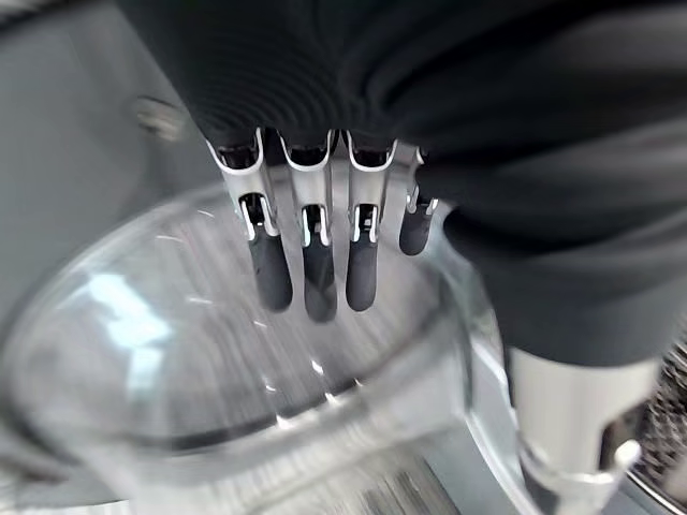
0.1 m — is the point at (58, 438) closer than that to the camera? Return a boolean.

false

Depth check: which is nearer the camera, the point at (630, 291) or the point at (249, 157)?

The point at (630, 291), it seems.

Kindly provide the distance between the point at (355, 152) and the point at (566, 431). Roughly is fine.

I'd say 0.10 m.

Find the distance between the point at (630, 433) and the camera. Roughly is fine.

Around 0.08 m.

